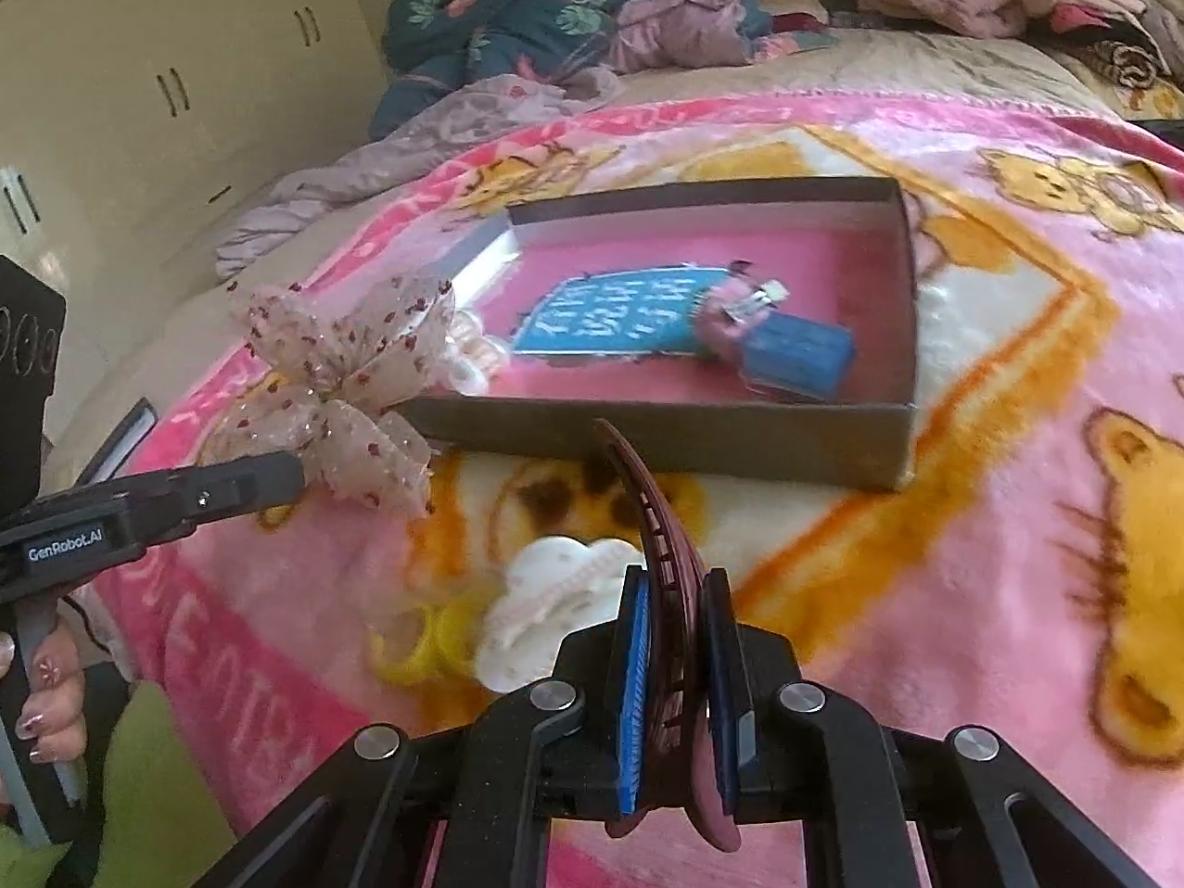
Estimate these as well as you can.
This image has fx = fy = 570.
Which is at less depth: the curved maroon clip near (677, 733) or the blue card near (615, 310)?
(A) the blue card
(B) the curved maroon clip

(B)

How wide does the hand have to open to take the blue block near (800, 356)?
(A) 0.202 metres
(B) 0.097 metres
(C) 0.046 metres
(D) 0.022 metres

(C)

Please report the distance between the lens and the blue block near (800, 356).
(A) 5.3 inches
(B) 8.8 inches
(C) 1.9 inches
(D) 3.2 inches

(B)

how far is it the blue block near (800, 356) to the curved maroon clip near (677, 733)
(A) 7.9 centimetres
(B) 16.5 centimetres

(B)

